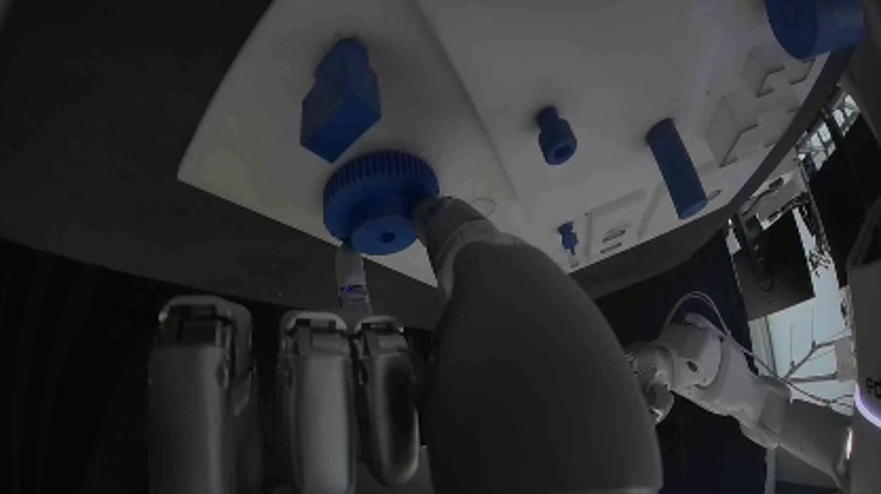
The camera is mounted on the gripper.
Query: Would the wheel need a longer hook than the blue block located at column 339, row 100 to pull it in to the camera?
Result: Yes.
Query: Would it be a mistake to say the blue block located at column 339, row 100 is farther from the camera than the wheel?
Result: Yes.
